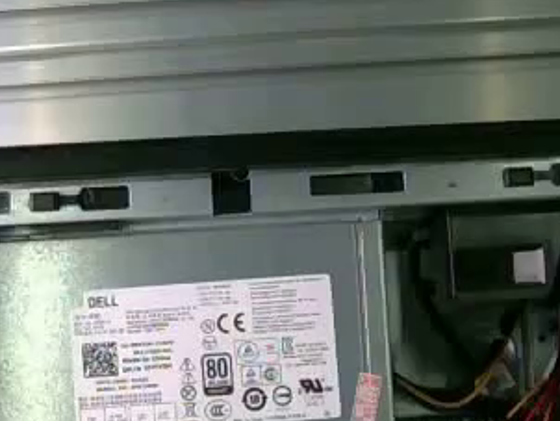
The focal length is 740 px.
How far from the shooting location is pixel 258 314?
8.43 inches

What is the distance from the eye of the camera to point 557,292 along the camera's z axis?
34.4 centimetres

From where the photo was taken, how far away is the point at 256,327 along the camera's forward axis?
0.21 m

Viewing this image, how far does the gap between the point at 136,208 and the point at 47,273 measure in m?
0.03

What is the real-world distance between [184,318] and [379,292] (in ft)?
0.19

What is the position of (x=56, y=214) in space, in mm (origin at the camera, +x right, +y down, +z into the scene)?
(-63, 1, 204)

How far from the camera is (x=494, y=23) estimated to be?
15.73 inches

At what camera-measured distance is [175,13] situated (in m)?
0.39

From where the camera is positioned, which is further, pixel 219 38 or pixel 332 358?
pixel 219 38

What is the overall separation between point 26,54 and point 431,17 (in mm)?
212

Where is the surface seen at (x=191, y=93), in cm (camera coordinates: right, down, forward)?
(-4.6, -6.0, 38.3)

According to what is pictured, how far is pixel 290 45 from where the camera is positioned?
15.34 inches

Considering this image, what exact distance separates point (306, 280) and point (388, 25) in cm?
21.9

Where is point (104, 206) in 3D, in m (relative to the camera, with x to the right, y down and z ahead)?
(-0.049, -0.001, 0.205)

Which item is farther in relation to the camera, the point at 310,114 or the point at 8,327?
the point at 310,114

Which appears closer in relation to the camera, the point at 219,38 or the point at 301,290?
the point at 301,290

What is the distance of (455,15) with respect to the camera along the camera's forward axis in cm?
39.8

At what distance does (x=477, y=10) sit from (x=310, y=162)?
0.757ft

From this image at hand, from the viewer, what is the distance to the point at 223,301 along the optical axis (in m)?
0.21

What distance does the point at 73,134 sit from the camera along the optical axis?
376mm
